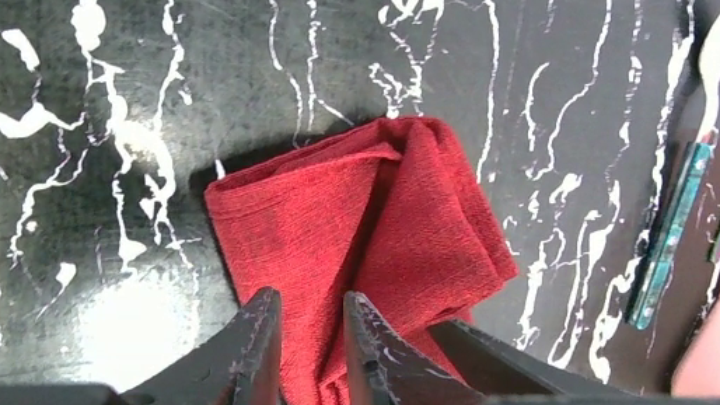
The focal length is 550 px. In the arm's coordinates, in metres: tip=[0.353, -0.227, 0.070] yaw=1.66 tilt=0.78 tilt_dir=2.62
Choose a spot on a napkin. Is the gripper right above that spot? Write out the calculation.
Napkin: pixel (363, 216)
Spot straight below the gripper: (259, 266)
Gap right in the picture ~ 0.040 m
Gap up in the picture ~ 0.013 m
Picture right, in the arm's axes = (cos(yaw), sin(yaw)) = (cos(1.66), sin(1.66)) = (-0.089, 0.996)
Picture up, in the arm's axes = (-sin(yaw), cos(yaw)) = (-0.996, -0.089)
Move = gap right * picture right + gap up * picture up = 0.040 * (-0.089, 0.996) + 0.013 * (-0.996, -0.089) = (-0.017, 0.039) m
Goal = tip + move = (0.353, -0.227) + (-0.017, 0.039) = (0.336, -0.188) m
Distance to move = sqrt((-0.017)**2 + 0.039**2) = 0.043 m
Lined up (within 0.02 m)? 0.043 >= 0.02, so no
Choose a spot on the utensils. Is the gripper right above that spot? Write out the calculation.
Utensils: pixel (664, 245)
Spot straight below the gripper: (259, 266)
Gap right in the picture ~ 0.264 m
Gap up in the picture ~ -0.029 m (as if seen from straight overhead; perspective puts the point's pixel above the landing spot)
Picture right, in the arm's axes = (cos(yaw), sin(yaw)) = (cos(1.66), sin(1.66)) = (-0.089, 0.996)
Picture up, in the arm's axes = (-sin(yaw), cos(yaw)) = (-0.996, -0.089)
Move = gap right * picture right + gap up * picture up = 0.264 * (-0.089, 0.996) + (-0.029) * (-0.996, -0.089) = (0.005, 0.266) m
Goal = tip + move = (0.353, -0.227) + (0.005, 0.266) = (0.358, 0.039) m
Distance to move = sqrt(0.005**2 + 0.266**2) = 0.266 m
Lined up (within 0.02 m)? 0.266 >= 0.02, so no
